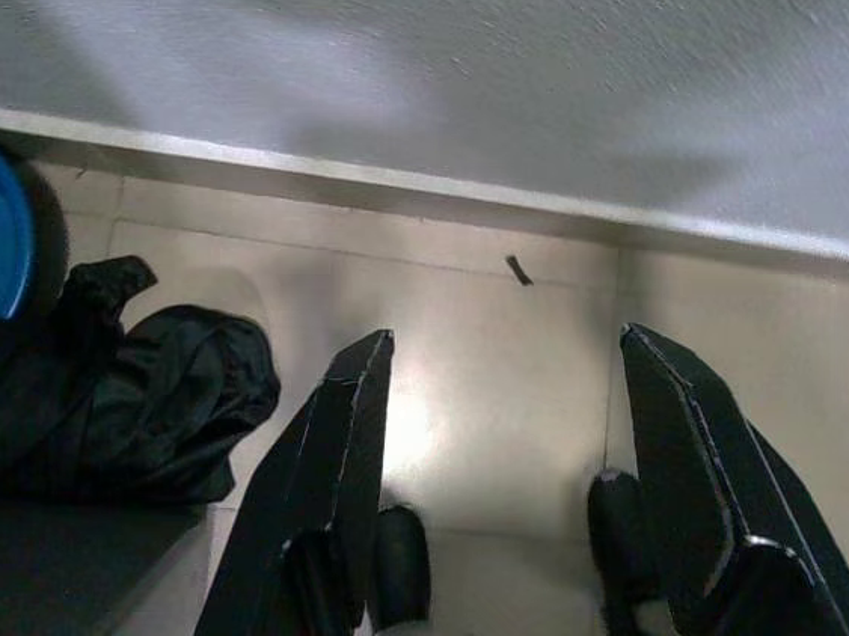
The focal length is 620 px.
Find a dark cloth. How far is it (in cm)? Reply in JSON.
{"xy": [110, 394], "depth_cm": 58.2}
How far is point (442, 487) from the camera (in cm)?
67.1
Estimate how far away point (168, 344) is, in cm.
60.1
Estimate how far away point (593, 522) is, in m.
0.676
